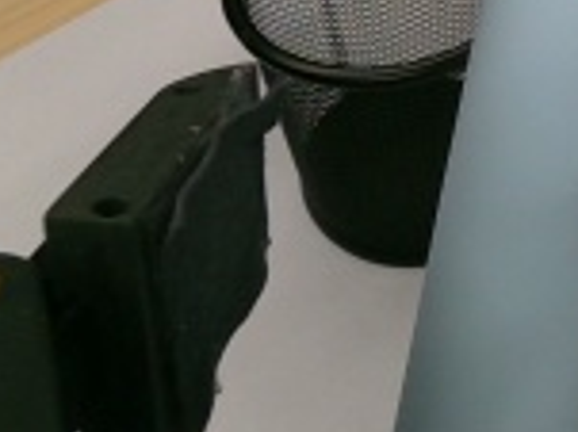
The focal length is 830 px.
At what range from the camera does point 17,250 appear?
1.067 ft

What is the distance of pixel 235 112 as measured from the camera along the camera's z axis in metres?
0.094

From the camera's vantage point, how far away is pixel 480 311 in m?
0.095

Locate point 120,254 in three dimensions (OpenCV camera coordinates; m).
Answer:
(-0.014, 0.003, 0.076)

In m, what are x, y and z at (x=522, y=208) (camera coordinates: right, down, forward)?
(0.027, -0.001, 0.094)

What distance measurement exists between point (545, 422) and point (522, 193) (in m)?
0.026

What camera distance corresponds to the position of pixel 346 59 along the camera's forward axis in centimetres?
31.1

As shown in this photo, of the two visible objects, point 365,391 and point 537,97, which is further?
point 365,391

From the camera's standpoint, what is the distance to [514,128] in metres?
0.096

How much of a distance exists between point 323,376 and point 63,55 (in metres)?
0.192

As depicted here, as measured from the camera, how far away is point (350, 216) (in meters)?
0.272

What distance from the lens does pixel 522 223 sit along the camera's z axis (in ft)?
0.308

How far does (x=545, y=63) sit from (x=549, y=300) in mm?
28

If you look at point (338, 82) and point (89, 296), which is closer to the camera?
point (89, 296)

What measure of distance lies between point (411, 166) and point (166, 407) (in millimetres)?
168

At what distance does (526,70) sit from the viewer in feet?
0.315

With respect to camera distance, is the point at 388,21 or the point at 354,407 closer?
the point at 354,407

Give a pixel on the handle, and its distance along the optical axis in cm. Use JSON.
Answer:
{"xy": [549, 143], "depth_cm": 9.4}
